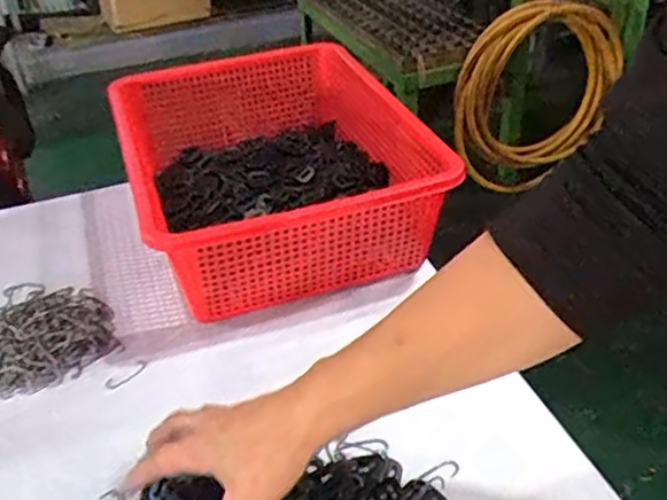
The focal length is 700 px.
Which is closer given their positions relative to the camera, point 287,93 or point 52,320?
point 52,320

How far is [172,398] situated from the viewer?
548 millimetres

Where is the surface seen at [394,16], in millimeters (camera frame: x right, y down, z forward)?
(172, -660, 1962)

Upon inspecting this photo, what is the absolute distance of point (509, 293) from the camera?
34.4 cm

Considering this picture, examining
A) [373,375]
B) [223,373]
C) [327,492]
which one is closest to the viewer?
[373,375]

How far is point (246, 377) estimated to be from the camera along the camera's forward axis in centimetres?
56.4

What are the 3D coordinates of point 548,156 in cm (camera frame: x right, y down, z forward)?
(44.9, -19.6, 146.1)

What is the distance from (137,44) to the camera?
7.943ft

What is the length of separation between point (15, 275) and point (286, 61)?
385mm

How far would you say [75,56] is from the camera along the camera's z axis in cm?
212.7

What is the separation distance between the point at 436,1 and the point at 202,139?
1471 mm

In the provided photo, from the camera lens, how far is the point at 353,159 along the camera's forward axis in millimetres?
746

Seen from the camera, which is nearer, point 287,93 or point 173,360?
point 173,360

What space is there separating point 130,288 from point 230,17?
7.378 ft

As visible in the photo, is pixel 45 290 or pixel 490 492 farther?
pixel 45 290

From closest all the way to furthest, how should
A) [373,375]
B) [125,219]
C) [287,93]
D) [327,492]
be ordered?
[373,375] → [327,492] → [125,219] → [287,93]

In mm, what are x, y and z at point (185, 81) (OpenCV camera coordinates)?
(-170, -193, 793)

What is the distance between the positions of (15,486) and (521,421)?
35.8cm

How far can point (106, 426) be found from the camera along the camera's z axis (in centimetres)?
52.4

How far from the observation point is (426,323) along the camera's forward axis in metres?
0.359

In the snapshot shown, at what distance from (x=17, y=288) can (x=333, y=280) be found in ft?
0.980

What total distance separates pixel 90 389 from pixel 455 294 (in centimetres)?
33.4

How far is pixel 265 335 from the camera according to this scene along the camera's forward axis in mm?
595
